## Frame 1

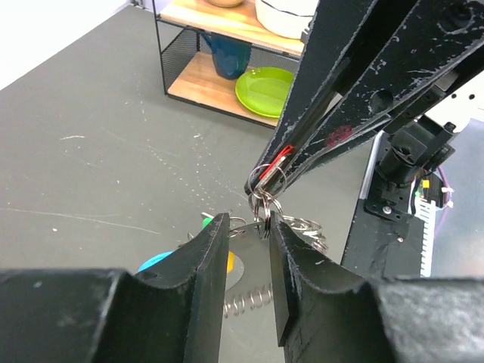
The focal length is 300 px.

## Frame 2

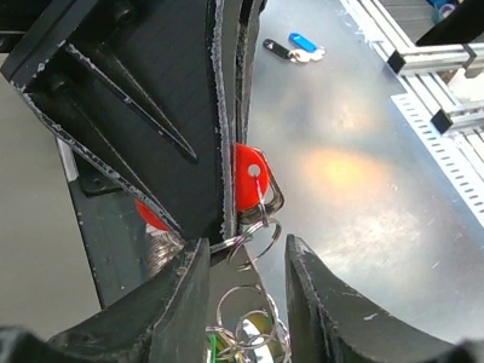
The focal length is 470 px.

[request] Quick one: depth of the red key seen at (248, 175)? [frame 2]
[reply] 14.8 cm
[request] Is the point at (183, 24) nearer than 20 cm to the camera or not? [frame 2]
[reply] yep
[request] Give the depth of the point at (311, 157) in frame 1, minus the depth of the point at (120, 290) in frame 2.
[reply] -29.4 cm
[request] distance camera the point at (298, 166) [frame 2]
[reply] 56.7 cm
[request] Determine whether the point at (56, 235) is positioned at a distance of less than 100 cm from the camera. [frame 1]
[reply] yep
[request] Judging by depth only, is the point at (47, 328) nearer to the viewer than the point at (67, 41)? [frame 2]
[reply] nope
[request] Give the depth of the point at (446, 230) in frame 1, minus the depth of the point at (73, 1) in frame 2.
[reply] 36.4 cm
